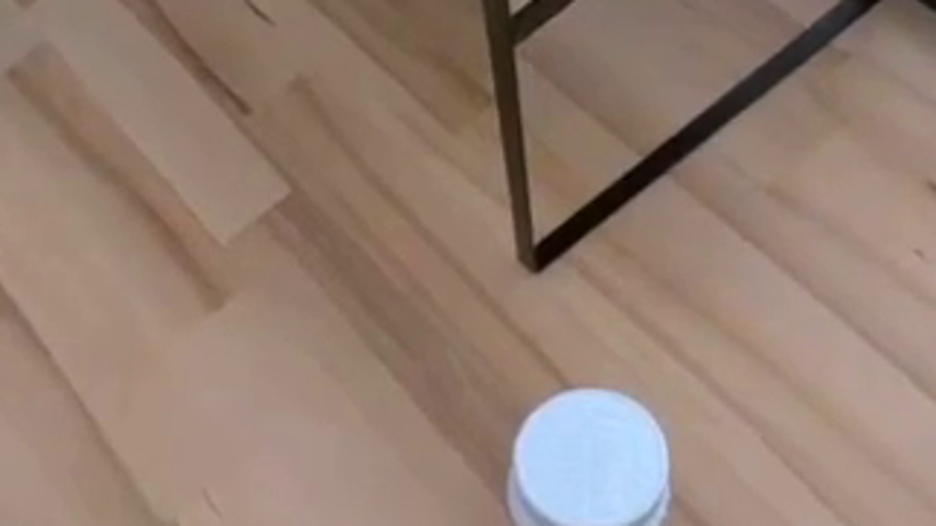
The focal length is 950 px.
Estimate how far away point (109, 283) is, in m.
0.443
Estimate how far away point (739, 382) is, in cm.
36.2
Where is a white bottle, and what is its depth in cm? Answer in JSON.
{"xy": [588, 478], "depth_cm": 26.8}
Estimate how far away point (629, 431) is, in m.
0.269
